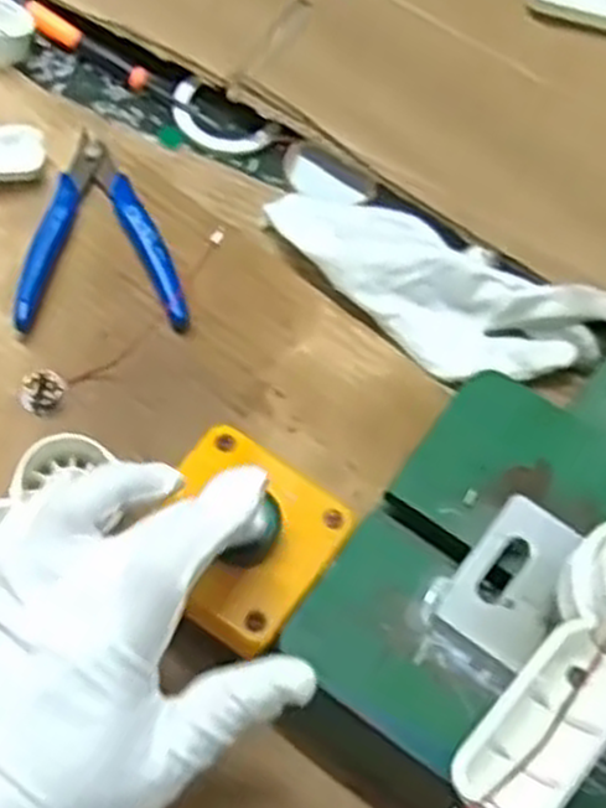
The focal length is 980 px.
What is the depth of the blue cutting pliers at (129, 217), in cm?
47.9
